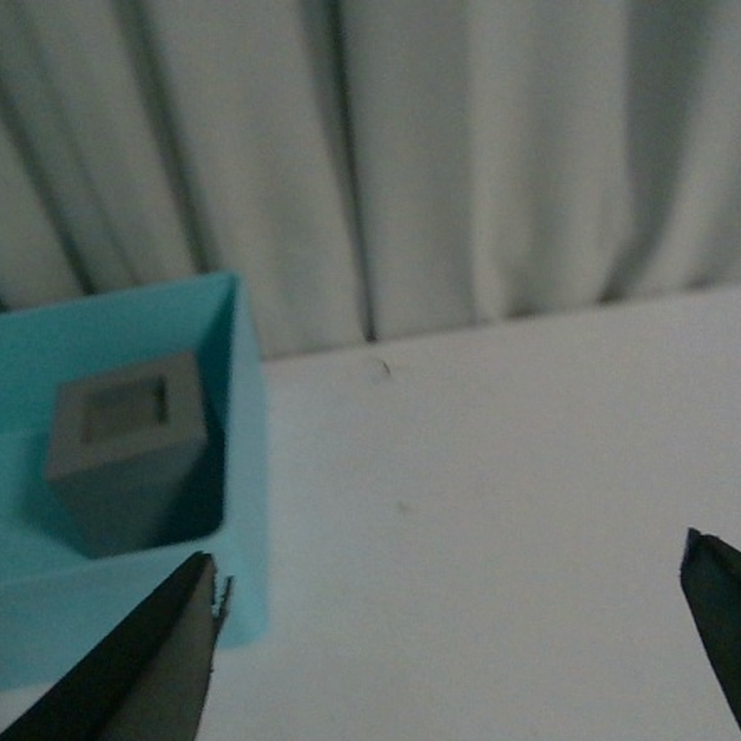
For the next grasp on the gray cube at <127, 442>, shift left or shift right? Left.
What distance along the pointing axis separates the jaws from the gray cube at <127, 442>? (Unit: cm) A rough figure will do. 24 centimetres.
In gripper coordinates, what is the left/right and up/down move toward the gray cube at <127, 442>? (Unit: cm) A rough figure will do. 14 centimetres to the left, 13 centimetres down.
